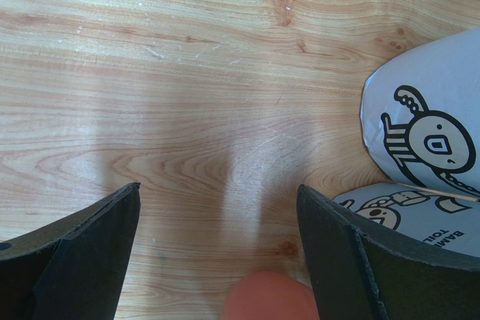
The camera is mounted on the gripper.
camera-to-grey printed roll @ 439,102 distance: 15.4 centimeters
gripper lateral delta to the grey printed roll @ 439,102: Right: 11.3 centimeters
